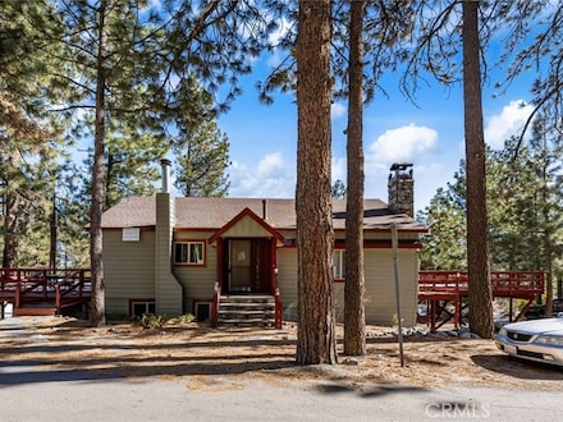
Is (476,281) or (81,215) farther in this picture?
(81,215)

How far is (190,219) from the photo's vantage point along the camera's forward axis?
47.7ft

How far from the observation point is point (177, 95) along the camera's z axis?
10.1 m

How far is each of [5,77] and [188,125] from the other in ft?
17.2

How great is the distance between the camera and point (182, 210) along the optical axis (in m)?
15.5

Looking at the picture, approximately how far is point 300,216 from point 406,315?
31.5ft

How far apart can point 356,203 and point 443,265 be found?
2023 cm

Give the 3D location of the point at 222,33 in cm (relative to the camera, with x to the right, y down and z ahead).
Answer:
(-139, -408, 936)

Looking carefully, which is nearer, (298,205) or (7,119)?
(298,205)

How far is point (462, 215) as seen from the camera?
89.4 ft

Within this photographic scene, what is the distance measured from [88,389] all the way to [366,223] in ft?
36.3

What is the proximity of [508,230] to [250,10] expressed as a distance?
68.7ft

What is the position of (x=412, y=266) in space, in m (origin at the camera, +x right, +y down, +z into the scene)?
(4.40, 1.89, 14.38)

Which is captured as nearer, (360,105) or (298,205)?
(298,205)

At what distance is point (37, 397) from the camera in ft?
15.5

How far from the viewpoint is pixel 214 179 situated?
1074 inches

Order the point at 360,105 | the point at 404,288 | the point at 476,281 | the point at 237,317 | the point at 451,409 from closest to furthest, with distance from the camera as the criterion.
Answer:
the point at 451,409
the point at 360,105
the point at 476,281
the point at 237,317
the point at 404,288

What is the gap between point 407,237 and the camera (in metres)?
14.3

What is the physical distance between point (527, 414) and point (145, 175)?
2019cm

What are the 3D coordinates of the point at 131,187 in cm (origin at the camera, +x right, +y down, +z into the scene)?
(-814, -128, 2148)

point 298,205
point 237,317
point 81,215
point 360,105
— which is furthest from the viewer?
point 81,215

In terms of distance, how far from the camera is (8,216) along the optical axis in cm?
1841

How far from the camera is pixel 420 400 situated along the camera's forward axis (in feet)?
16.8
